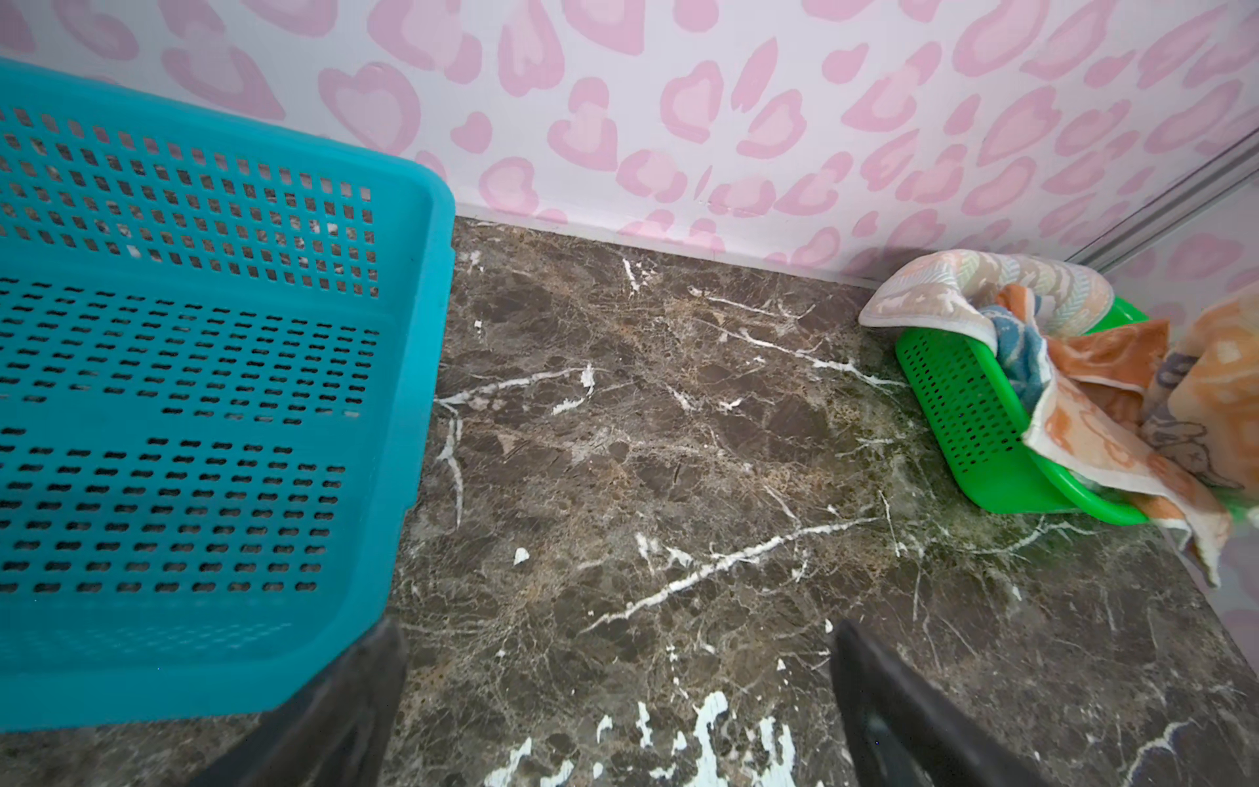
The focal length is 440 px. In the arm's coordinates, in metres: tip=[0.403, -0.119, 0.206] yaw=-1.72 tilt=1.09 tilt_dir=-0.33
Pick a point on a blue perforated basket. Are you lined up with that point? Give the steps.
Blue perforated basket: at (204, 409)
Spot straight below the gripper: (499, 688)
Error right in the image ≈ -0.190 m
Error up in the image ≈ 0.131 m
Image right, in the arm's axes = (cos(yaw), sin(yaw)) = (cos(-1.72), sin(-1.72)) = (-0.149, -0.989)
Image up, in the arm's axes = (-sin(yaw), cos(yaw)) = (0.989, -0.149)
Move = error right × image right + error up × image up = -0.190 × (-0.149, -0.989) + 0.131 × (0.989, -0.149) = (0.158, 0.168) m
Goal = tip + move = (0.403, -0.119) + (0.158, 0.168) = (0.561, 0.049) m
Length of the move = √(0.158² + 0.168²) = 0.231 m
Lined up (within 0.02 m)? 0.231 ≥ 0.02, so no
